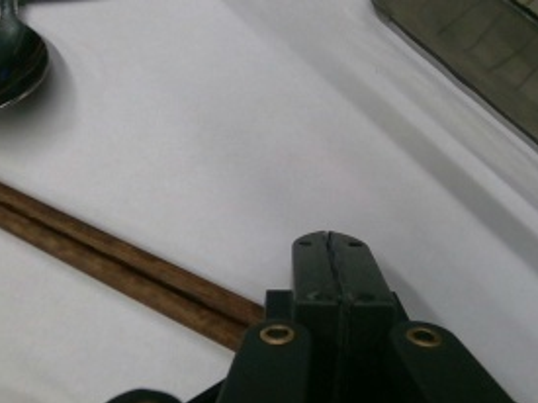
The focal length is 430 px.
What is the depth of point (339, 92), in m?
0.135
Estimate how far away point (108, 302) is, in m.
0.112
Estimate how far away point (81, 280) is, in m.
0.115
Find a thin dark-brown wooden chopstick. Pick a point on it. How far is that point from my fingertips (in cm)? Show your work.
Where the fingertips would meet: at (317, 259), depth ≈ 11.2 cm
Thin dark-brown wooden chopstick: at (196, 302), depth ≈ 11.2 cm
Ahead = object depth - fingertip depth = 11.2 - 11.2 = 0.0 cm
Right of the fingertips ≈ -3.2 cm
Down from the fingertips ≈ 1.1 cm
Total distance = sqrt(ahead^2 + right^2 + down^2) = sqrt(0.0^2 + (-3.2)^2 + 1.1^2) = 3.4 cm
